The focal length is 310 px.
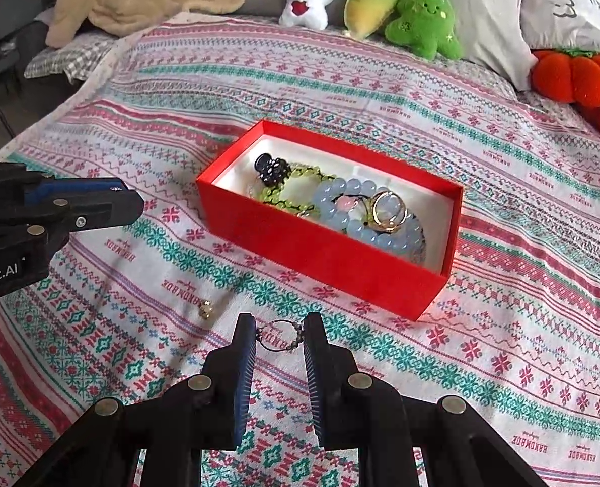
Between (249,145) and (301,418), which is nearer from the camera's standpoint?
(301,418)

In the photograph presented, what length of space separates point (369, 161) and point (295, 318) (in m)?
0.14

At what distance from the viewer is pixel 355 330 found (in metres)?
0.20

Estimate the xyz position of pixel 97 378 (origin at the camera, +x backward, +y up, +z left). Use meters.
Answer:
(-0.170, -0.097, 0.142)

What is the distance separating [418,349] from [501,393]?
0.08 m

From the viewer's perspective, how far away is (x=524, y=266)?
238mm

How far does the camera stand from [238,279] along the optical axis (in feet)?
0.75

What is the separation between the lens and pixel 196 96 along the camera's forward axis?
370mm

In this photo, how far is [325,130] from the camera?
0.33 m

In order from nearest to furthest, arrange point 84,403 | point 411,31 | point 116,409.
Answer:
point 116,409
point 84,403
point 411,31

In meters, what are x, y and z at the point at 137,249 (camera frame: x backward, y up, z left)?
(-0.232, -0.005, 0.135)

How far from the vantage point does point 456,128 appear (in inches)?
14.30

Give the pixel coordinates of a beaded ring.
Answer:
(279, 336)

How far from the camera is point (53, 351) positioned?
174 mm

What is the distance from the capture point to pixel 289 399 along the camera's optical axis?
0.588ft

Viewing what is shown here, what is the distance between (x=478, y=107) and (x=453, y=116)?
0.06 m

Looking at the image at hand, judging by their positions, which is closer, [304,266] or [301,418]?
[301,418]

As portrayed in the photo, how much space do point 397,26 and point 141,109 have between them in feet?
1.78
